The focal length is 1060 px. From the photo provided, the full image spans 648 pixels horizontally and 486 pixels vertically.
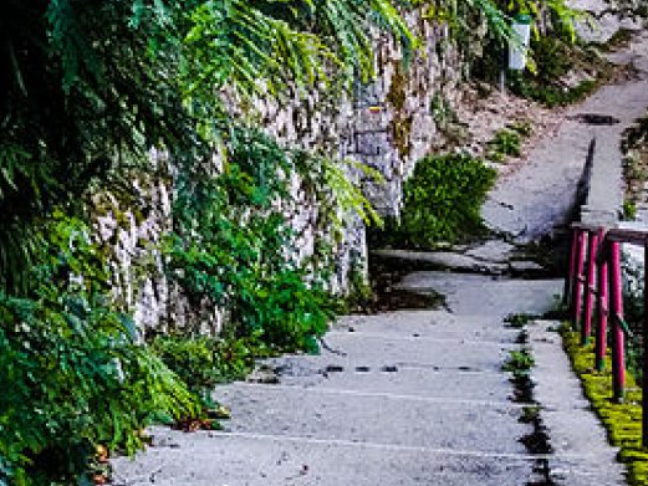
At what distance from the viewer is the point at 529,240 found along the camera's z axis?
12.4 m

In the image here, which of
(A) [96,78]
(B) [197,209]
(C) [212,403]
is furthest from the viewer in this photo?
(C) [212,403]

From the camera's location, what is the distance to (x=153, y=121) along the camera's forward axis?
3.11m

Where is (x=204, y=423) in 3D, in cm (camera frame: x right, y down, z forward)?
(-54, 81, 479)

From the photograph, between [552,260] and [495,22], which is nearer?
[495,22]

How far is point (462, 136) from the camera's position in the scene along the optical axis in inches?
595

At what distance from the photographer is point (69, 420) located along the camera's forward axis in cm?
309

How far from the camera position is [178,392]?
271 cm

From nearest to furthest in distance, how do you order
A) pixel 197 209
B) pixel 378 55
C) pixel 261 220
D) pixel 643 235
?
1. pixel 197 209
2. pixel 643 235
3. pixel 261 220
4. pixel 378 55

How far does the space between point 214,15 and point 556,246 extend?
1029 cm

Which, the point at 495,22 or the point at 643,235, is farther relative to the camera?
the point at 643,235

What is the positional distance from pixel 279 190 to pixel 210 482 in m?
1.08

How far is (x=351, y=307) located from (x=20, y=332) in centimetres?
738

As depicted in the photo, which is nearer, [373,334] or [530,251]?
[373,334]

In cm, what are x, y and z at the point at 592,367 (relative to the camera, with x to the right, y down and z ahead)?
(162, 75, 636)

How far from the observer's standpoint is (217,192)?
11.6 ft

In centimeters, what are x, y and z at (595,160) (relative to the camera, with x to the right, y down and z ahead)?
(336, -102, 1309)

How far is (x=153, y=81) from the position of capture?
3112 millimetres

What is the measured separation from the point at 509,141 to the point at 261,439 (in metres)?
11.3

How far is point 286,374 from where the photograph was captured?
20.7ft

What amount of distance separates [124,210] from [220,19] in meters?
3.30

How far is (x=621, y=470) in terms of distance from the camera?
3792 mm

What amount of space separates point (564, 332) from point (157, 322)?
11.7 feet
